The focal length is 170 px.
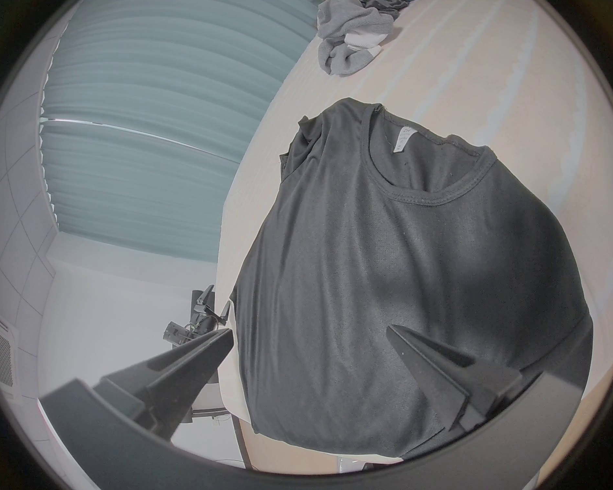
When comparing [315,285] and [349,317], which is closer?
[349,317]

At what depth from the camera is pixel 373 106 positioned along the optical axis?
0.572ft

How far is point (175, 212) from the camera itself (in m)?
1.649

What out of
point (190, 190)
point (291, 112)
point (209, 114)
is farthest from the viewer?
point (190, 190)

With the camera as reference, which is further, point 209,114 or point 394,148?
point 209,114

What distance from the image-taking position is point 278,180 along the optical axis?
1.356 ft

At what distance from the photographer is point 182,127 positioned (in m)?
1.040

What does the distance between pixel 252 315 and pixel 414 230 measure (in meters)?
0.352

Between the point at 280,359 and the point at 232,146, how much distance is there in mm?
1637

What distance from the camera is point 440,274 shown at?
0.348ft

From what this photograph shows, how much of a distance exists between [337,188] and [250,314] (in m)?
0.327

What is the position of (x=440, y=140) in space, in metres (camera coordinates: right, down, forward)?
(0.123, -0.096, 0.114)

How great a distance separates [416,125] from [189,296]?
2.702 metres

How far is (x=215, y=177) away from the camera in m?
1.494

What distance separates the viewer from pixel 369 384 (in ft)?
0.399

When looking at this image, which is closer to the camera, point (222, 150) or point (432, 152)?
point (432, 152)

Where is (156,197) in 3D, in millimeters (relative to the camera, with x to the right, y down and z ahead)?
(-1626, -523, 1413)

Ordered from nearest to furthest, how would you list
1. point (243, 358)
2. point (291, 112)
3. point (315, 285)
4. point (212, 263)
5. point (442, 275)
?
point (442, 275) → point (315, 285) → point (243, 358) → point (291, 112) → point (212, 263)

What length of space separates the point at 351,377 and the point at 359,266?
115 mm

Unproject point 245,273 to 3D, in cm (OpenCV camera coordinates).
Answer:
(-16.9, 8.0, 45.0)

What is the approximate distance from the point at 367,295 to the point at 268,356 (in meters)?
0.234

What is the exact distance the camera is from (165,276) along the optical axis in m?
1.915

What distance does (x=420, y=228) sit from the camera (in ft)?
0.412
